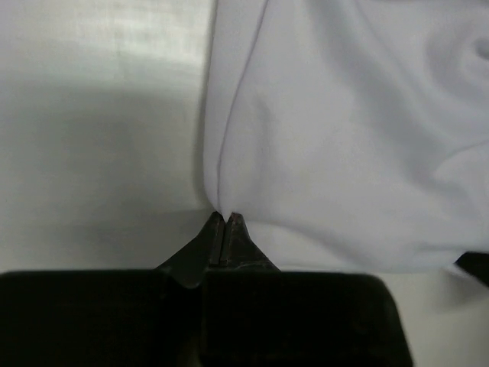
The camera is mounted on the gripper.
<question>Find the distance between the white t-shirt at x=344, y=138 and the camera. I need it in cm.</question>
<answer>15.3 cm.</answer>
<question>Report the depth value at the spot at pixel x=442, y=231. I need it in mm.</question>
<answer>188 mm.</answer>
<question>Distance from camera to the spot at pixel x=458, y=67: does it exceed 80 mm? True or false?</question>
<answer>True.</answer>
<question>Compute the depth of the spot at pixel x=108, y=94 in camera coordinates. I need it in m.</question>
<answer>0.121 m.</answer>
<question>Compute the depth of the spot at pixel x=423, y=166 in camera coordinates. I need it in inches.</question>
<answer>6.8 in.</answer>
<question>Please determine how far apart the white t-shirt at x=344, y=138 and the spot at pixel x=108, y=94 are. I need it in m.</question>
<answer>0.113 m.</answer>
